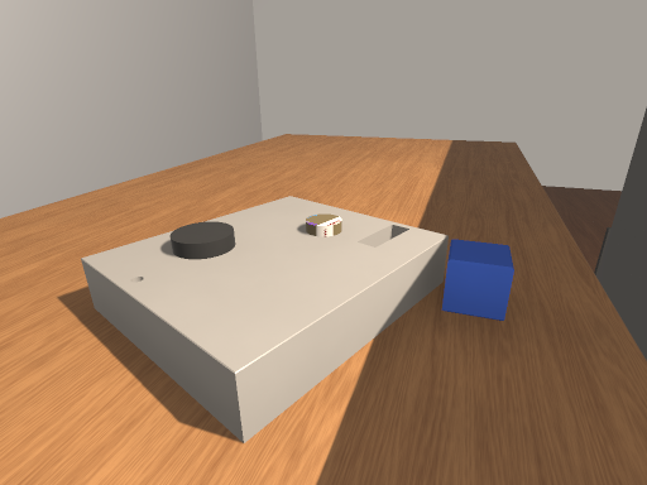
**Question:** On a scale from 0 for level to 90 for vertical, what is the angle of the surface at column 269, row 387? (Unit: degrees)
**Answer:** 90

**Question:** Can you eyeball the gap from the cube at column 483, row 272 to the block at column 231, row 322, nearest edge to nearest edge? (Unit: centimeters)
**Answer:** 0.4

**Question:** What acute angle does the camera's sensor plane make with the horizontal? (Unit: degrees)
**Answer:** 67

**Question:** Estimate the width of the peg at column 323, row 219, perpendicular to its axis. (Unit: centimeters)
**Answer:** 3.0

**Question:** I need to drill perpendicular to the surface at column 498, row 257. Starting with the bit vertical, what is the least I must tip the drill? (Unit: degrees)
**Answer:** 0

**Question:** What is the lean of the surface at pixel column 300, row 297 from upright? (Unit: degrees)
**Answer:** 90

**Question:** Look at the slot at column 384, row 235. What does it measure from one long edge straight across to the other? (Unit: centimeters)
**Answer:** 1.7

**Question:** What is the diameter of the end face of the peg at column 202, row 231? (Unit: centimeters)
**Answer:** 4.6

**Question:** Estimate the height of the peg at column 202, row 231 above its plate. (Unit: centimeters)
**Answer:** 1.2

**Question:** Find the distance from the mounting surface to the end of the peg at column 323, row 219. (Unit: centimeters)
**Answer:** 0.9

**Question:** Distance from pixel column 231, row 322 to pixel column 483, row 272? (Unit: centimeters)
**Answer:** 16.9

